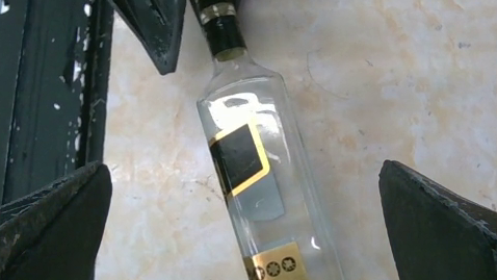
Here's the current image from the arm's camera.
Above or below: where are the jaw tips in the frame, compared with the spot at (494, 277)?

above

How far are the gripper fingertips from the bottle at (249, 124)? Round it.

6 in

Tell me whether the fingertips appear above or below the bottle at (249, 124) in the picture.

below

